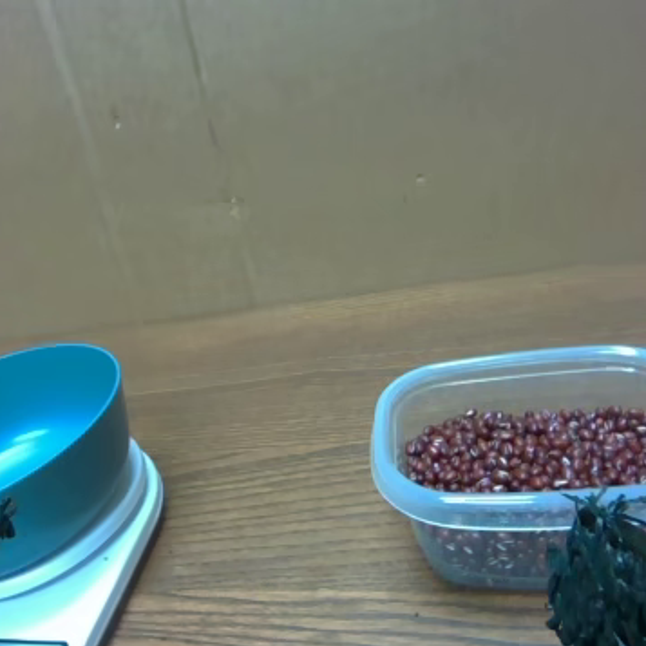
From the wrist camera's point of view, how high or low is the scale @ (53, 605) relative to the gripper's aim? Answer in inches.

7.5 inches down.

The scale, left of the hand or right of it?

Left.

Give me the range from the camera to the scale. Answer in inches.

About 12.0 inches.

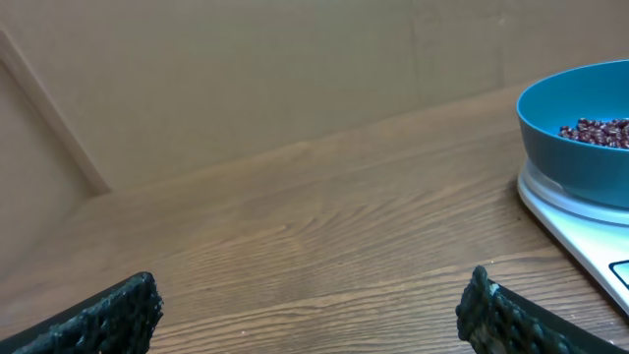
From the wrist camera's point of view, how high or low is the deep round blue bowl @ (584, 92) relative to the gripper's aim? Answer in inches.

0.4 inches up.

The deep round blue bowl, left of the hand or right of it?

Right.

Give me the range from the camera to the deep round blue bowl. Answer in inches.

About 12.5 inches.

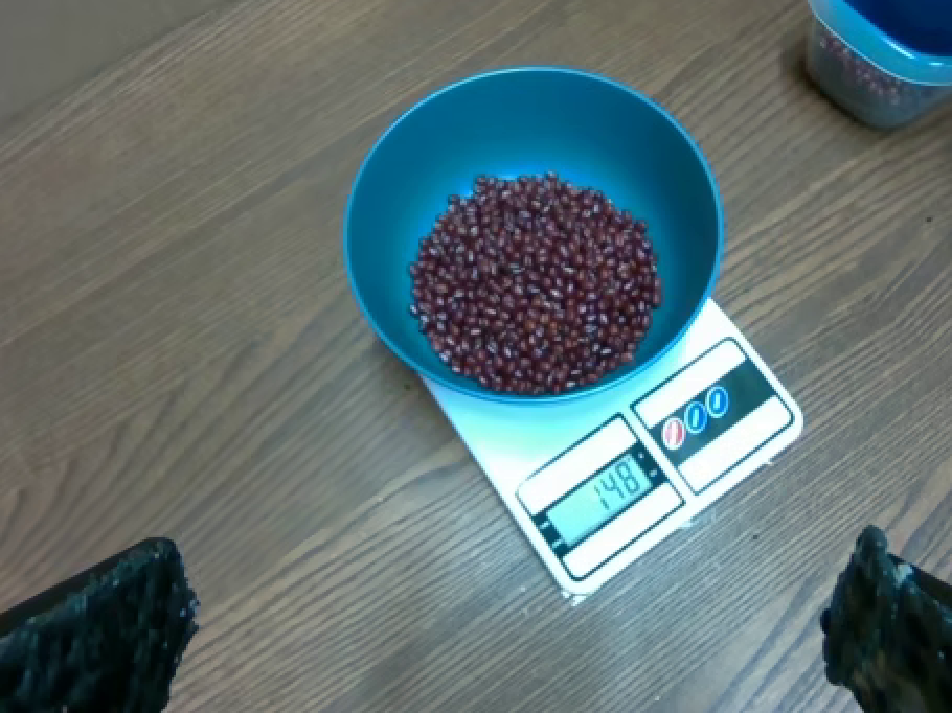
From the wrist camera's point of view, how high or low is the blue bowl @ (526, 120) relative to the gripper's aim? Answer in inches.

0.8 inches up.

The white scale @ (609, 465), left of the hand or right of it?

Right.

Give me the range from the camera to the blue bowl. Answer in inches.

About 13.8 inches.

